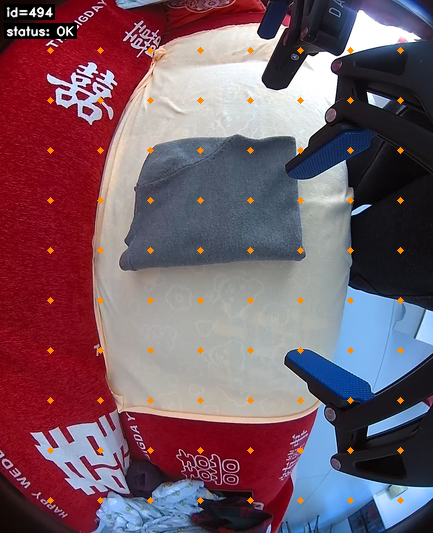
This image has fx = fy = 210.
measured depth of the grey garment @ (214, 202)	296mm.
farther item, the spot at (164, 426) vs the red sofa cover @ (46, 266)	The spot at (164, 426).
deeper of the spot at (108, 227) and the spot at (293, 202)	The spot at (108, 227).
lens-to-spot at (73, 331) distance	326mm.
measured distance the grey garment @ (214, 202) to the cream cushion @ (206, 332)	228mm.
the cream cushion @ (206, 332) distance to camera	370mm.
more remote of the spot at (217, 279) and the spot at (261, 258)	The spot at (217, 279).
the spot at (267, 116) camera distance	320mm.
